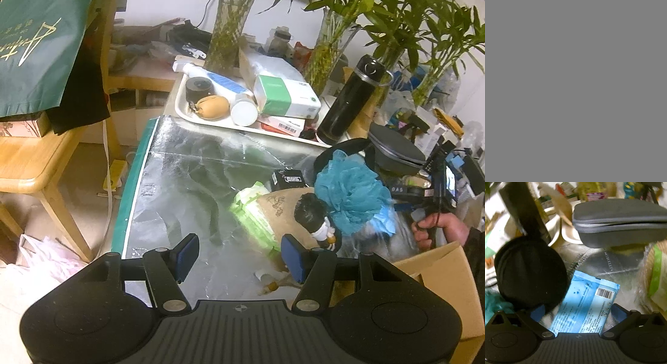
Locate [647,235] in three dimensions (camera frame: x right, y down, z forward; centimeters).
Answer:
(12.2, -6.8, 14.3)

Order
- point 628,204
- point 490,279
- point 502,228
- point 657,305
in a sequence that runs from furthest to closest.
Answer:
point 490,279
point 502,228
point 628,204
point 657,305

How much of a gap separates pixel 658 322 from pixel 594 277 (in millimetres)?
101

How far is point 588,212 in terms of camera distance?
161mm

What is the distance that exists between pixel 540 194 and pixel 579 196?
1.288 feet

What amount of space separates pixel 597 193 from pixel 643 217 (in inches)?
8.48

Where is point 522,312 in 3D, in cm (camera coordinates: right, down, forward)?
(-4.9, 3.5, 8.1)

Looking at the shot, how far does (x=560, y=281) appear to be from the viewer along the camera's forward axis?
16.5 cm

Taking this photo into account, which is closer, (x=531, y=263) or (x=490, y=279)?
(x=531, y=263)

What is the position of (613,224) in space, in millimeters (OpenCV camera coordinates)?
(54, -72, 136)

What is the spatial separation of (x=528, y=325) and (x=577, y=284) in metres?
0.09

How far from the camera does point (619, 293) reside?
0.520 ft

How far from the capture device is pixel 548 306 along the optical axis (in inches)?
6.04

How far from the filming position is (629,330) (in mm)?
53

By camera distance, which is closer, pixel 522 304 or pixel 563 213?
pixel 522 304

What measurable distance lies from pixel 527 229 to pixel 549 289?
15.2 centimetres

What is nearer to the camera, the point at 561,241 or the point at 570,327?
the point at 570,327

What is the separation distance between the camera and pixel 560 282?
164 millimetres

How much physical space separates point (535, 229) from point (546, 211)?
0.852ft

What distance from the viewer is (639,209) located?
13.7 centimetres

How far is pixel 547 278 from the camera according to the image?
151 mm

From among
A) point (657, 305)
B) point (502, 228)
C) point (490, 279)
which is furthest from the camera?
point (490, 279)

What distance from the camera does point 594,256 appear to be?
207 millimetres
